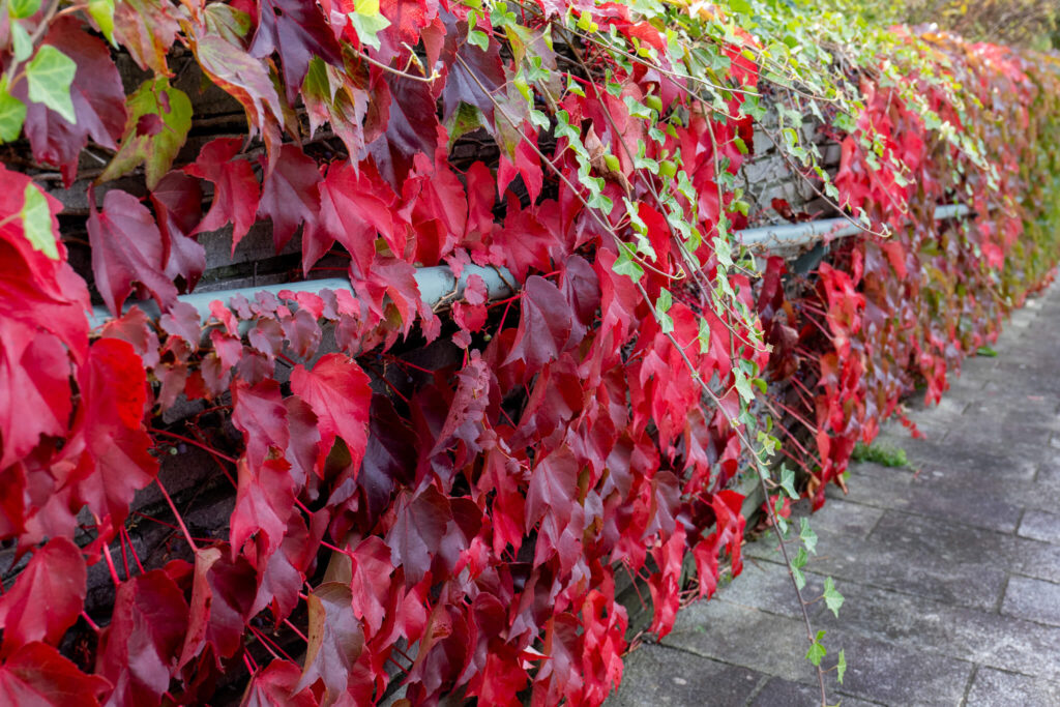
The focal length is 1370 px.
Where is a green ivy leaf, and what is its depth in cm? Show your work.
Location: (151, 130)
Edges: (114, 178), (169, 80)
Size in the image = √((169 - 114)² + (178 - 80)²) = 112 px
Physical size ≈ 9.9 cm
Depth = focal length × physical size / size in the image = 1370 × 9.9 / 112 = 121.1 cm
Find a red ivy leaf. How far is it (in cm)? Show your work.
Location: (112, 431)
Edges: (105, 536), (114, 340)
Size in the image = √((114 - 105)² + (536 - 340)²) = 196 px
Physical size ≈ 15.5 cm
Depth = focal length × physical size / size in the image = 1370 × 15.5 / 196 = 108.3 cm
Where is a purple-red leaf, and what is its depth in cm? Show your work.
Location: (84, 96)
Edges: (67, 185), (80, 20)
Size in the image = √((80 - 67)² + (185 - 20)²) = 166 px
Physical size ≈ 12.9 cm
Depth = focal length × physical size / size in the image = 1370 × 12.9 / 166 = 106.5 cm
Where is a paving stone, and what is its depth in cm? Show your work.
Location: (911, 560)
Edges: (749, 545), (1006, 572)
Size in the image = √((1006 - 749)² + (572 - 545)²) = 258 px
Physical size ≈ 49.6 cm
Depth = focal length × physical size / size in the image = 1370 × 49.6 / 258 = 263.4 cm
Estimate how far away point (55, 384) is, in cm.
101.6
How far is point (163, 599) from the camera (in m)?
1.218
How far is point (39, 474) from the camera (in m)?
1.063
